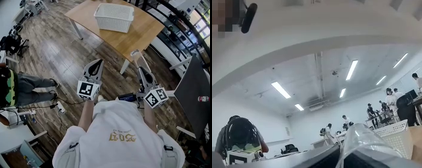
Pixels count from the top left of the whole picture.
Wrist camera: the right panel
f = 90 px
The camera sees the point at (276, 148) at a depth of 380.0 centimetres.
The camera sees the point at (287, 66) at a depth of 311.6 centimetres.
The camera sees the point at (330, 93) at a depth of 591.2 centimetres.
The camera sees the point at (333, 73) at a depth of 314.1 centimetres.
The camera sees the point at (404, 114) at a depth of 91.2 centimetres.
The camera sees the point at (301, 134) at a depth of 545.8 centimetres.
